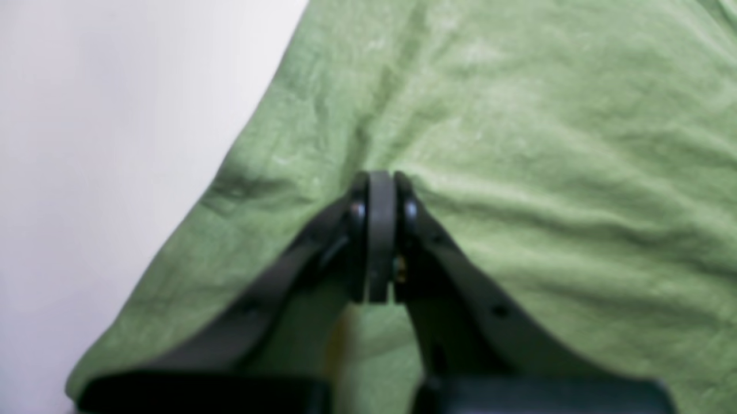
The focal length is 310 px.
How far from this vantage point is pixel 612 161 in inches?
6.80

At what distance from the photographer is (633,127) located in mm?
177

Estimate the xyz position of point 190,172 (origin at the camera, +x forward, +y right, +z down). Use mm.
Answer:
(150, -89, -18)

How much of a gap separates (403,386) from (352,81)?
0.515 feet

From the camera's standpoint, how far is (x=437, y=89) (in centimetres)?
16.7

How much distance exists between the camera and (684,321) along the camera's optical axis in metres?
0.167

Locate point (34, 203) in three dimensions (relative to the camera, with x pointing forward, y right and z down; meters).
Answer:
(0.141, -0.157, -0.003)

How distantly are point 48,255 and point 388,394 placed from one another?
0.565 feet

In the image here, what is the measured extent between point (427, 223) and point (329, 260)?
3.1 centimetres

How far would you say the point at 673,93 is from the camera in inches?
7.19

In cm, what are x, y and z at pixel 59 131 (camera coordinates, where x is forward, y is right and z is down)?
(14.4, -14.8, -3.7)

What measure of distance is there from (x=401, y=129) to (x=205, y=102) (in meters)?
0.098

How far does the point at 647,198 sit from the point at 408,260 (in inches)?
6.25

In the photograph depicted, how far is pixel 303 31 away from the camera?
162 mm

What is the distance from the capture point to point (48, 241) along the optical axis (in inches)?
5.55

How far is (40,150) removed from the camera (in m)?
0.143

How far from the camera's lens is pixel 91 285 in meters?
0.142

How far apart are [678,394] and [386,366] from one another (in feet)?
0.518
